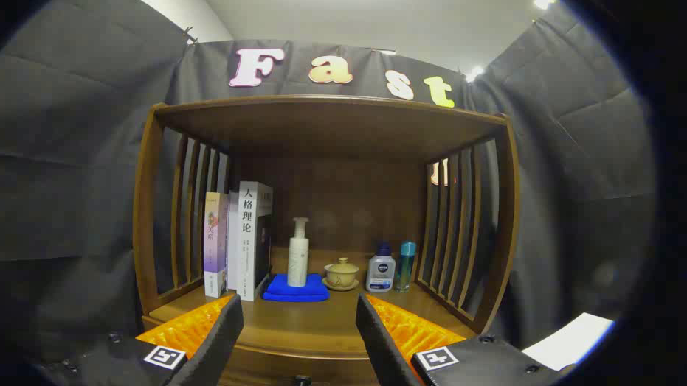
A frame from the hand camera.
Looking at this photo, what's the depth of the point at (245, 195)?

41.3 cm

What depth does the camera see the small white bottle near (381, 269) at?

51.7 cm

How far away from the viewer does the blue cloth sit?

43.0 cm

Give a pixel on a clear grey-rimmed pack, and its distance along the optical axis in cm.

no clear grey-rimmed pack in this image

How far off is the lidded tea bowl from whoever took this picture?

50.4 cm

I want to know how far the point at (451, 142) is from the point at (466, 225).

18.4 cm

